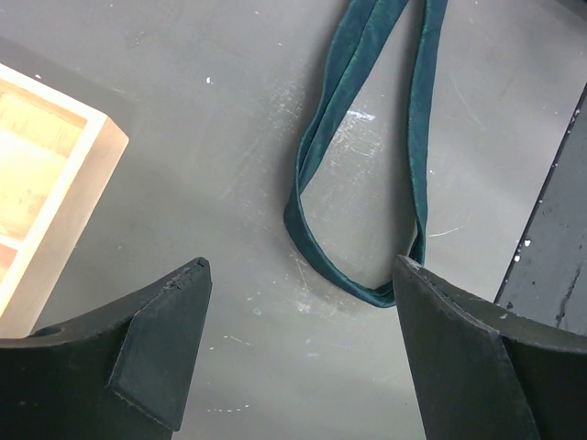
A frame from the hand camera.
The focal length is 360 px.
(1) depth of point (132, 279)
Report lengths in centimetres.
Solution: 23.7 cm.
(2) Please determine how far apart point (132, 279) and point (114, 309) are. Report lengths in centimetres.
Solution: 15.8 cm.
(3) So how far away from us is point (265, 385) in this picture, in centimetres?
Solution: 25.5 cm.
